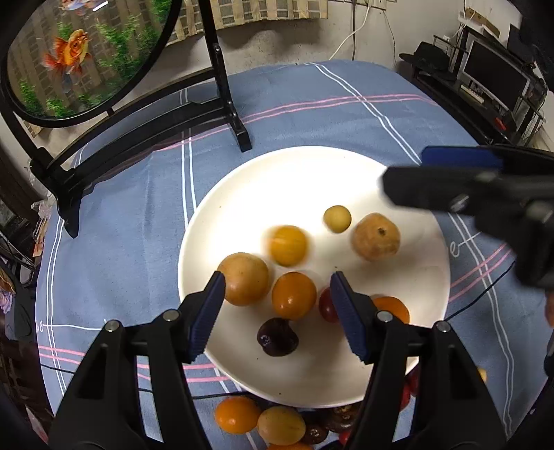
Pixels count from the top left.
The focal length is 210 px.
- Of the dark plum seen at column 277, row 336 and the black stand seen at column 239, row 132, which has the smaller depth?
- Closer: the dark plum
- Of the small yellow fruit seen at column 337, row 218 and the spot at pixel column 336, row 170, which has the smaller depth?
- Closer: the small yellow fruit seen at column 337, row 218
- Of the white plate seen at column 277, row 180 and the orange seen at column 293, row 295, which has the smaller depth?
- Closer: the orange
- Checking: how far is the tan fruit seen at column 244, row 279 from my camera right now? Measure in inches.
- Close to 6.3 inches.
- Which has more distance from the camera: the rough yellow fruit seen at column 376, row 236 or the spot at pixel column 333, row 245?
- I think the spot at pixel column 333, row 245.
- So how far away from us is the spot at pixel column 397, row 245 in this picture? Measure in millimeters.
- Approximately 171 millimeters.
